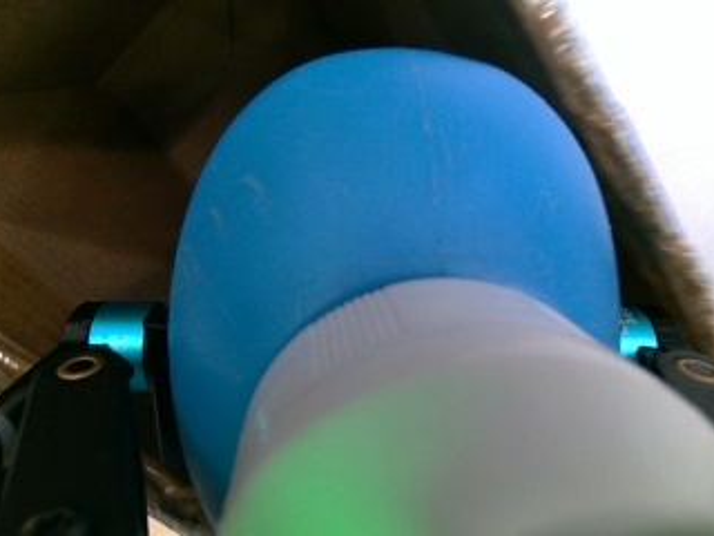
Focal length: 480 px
(1) Where in the image can you see the blue bottle? Don't guess: give skip if it isn't shown.
Solution: x=380, y=244
(2) Measure the spot at x=166, y=101 to the spot at x=320, y=36, straight line. A rough figure will do. Reply in plain English.
Solution: Approximately 76 mm.
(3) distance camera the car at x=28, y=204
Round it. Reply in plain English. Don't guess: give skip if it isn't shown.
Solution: skip
